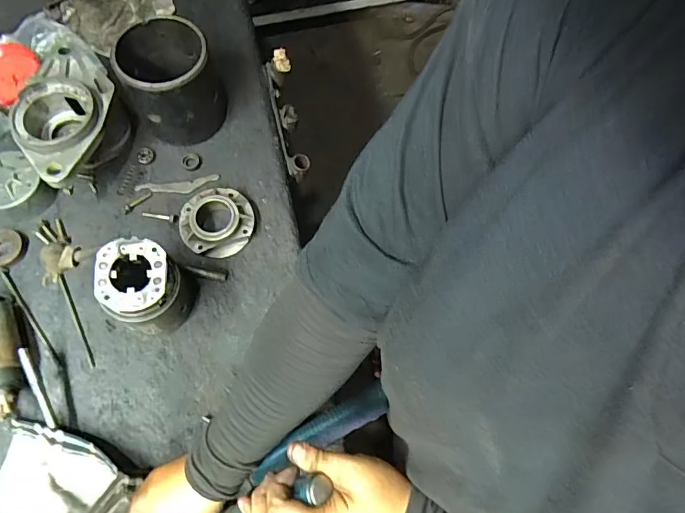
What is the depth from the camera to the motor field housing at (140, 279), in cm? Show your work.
Edges: (93, 285), (198, 285)
True size across the line of sight ≈ 11.2 cm
Size in pixels = 198 - 93 = 105 px
Focal length ≈ 450 px
Depth = focal length × true size / size in pixels = 450 × 11.2 / 105 = 48.0 cm
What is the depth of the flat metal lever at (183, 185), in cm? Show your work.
Edges: (134, 190), (218, 179)
True size across the line of sight ≈ 11.1 cm
Size in pixels = √((218 - 134)² + (190 - 179)²) = 85 px
Depth = focal length × true size / size in pixels = 450 × 11.1 / 85 = 58.8 cm
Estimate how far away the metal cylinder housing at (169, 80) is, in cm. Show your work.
Edges: (146, 20), (193, 145)
True size across the line of sight ≈ 16.9 cm
Size in pixels = √((193 - 146)² + (145 - 20)²) = 134 px
Depth = focal length × true size / size in pixels = 450 × 16.9 / 134 = 56.8 cm
